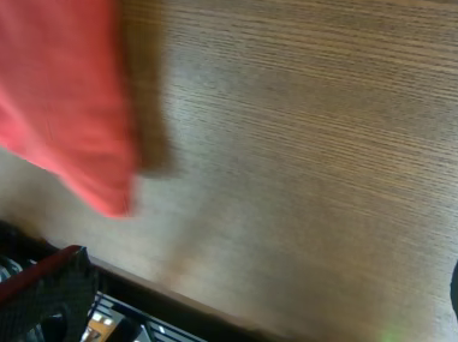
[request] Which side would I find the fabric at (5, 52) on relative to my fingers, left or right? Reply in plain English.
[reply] I'd say left.
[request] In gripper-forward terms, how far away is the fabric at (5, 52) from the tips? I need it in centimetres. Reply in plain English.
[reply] 16.0 cm along the approach axis.
